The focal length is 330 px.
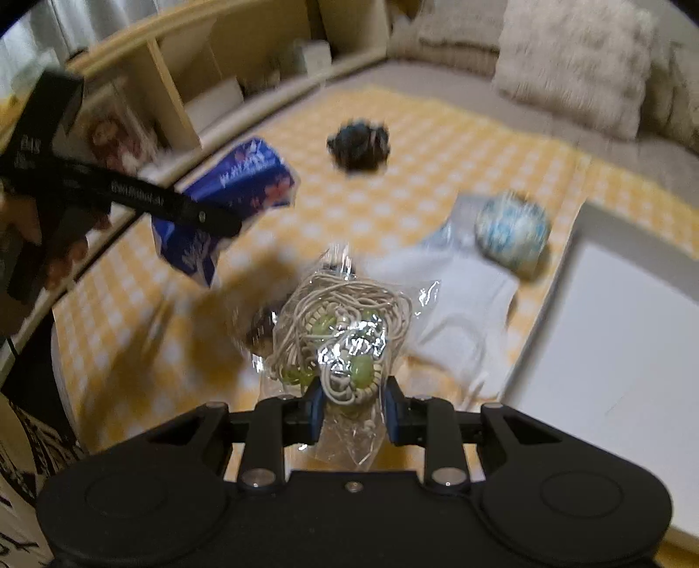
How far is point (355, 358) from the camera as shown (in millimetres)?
131

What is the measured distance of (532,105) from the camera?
20.90 inches

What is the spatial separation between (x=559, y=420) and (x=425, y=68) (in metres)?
0.885

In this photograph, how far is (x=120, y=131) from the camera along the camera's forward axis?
0.440 metres

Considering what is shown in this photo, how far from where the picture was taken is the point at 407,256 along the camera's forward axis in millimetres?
289

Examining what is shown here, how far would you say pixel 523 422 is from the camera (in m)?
0.075

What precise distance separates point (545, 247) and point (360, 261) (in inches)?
7.99

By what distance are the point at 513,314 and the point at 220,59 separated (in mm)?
882

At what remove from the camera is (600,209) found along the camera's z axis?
0.868ft

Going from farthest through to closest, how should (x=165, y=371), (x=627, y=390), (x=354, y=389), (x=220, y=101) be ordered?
(x=220, y=101), (x=165, y=371), (x=627, y=390), (x=354, y=389)

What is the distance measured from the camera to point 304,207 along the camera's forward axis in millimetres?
390

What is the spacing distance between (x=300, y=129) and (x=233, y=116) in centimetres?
20.3

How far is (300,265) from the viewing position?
1.095 feet

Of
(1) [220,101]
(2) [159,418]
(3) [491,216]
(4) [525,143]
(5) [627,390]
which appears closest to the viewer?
(5) [627,390]

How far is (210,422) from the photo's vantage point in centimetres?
7.5

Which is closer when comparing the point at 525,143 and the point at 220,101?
the point at 525,143

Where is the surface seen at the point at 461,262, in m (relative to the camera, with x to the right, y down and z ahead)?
(0.096, -0.037, 0.285)

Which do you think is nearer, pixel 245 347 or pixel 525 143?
pixel 245 347

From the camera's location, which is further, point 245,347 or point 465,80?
point 465,80

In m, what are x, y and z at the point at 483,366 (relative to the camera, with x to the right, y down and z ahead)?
(0.099, 0.049, 0.237)

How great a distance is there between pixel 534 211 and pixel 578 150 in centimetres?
29.0

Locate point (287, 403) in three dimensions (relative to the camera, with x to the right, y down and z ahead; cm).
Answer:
(-2.1, 3.0, 9.2)

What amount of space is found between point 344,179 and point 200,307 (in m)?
0.251
